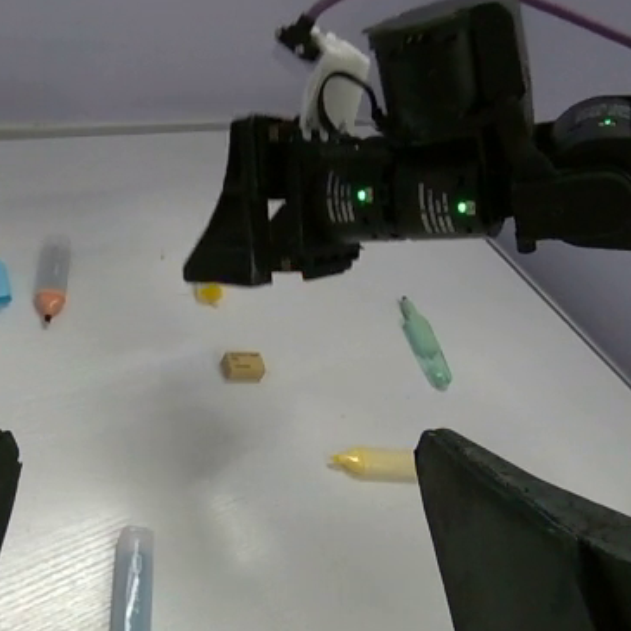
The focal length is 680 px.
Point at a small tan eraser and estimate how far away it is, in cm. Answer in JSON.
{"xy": [239, 365], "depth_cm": 56.8}
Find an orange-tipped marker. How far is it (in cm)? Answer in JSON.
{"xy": [54, 263], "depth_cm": 57.4}
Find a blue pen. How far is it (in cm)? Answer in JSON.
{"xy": [130, 607], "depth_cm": 41.0}
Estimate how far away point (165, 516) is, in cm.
46.9
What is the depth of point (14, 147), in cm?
66.6
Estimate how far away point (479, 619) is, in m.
0.115
